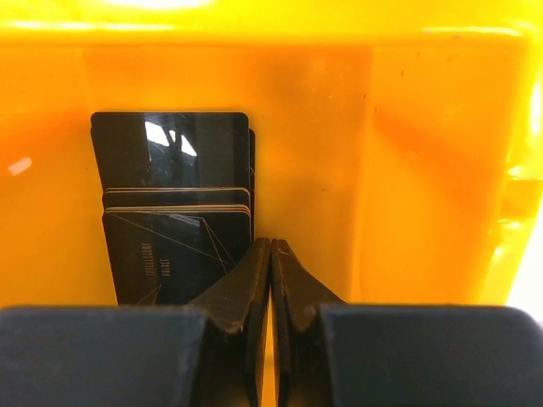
* **the surface at 87,203 depth from viewpoint (cm):** 13.6
* **camera distance the surface at 227,266 minus the surface at 201,77 (cm):** 2.1
* **more distant of the surface at 143,143 / the surface at 412,235:** surface at 143,143
* **range the surface at 359,103 to the surface at 227,266 (cm):** 7.7
